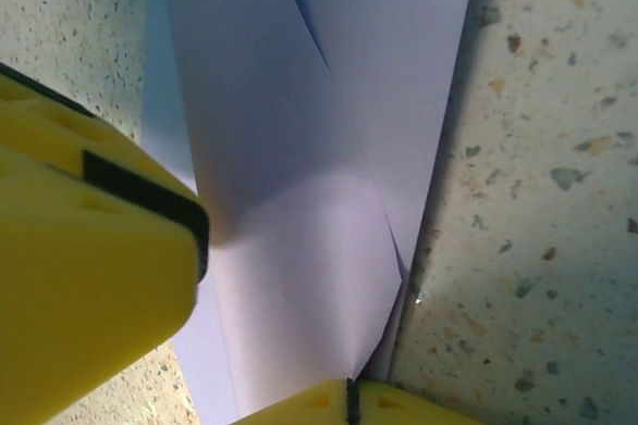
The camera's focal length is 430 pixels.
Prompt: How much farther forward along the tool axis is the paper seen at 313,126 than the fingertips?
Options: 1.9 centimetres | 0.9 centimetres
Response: 1.9 centimetres

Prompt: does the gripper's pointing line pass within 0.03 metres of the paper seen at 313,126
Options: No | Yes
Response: No

